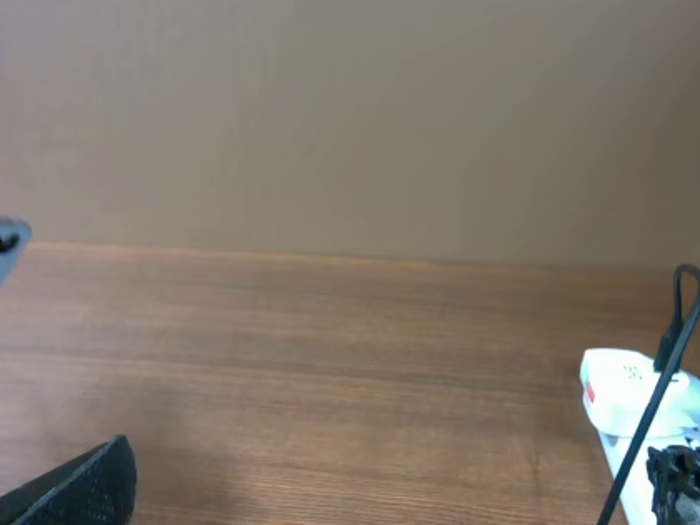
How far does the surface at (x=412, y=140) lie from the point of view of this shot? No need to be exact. approximately 0.59 m
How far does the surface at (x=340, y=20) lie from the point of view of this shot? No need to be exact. approximately 0.55 m
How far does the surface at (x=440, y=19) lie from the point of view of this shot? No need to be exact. approximately 0.53 m
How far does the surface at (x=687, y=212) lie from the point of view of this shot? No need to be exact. approximately 0.57 m
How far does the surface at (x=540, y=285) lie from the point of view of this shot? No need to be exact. approximately 0.57 m
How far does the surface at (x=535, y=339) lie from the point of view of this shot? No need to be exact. approximately 0.48 m
